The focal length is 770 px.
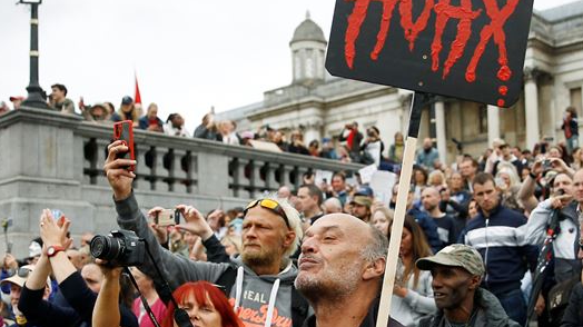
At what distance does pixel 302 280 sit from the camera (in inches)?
118

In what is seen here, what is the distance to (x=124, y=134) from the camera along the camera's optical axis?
3889mm

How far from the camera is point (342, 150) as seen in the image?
22.0 m

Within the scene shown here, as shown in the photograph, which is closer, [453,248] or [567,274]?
[453,248]

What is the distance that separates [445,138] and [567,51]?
39.6 feet

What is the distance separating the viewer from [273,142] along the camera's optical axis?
18.8 metres

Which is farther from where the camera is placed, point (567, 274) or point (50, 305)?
point (567, 274)

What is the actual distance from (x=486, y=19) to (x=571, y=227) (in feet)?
11.7

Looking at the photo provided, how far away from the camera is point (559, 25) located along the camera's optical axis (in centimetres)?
5697

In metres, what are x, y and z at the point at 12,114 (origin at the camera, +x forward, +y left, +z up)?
(11.99, 4.19, 0.74)

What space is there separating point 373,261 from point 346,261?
5.0 inches

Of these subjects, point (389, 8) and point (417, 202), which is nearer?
point (389, 8)

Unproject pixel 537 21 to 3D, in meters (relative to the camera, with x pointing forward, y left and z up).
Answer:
(55.24, -18.03, 10.41)

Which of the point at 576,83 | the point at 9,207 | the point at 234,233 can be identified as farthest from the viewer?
the point at 576,83

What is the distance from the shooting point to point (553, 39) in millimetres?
55657

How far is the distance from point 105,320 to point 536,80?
55875mm

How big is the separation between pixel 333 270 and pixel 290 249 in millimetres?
1901

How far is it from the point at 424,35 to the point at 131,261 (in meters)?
1.65

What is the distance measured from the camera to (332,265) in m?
3.01

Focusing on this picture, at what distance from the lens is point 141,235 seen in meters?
4.13

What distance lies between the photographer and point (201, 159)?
14.6 m

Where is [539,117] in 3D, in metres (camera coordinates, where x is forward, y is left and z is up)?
(56.74, -18.67, 3.51)

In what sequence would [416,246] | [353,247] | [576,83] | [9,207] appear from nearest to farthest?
1. [353,247]
2. [416,246]
3. [9,207]
4. [576,83]
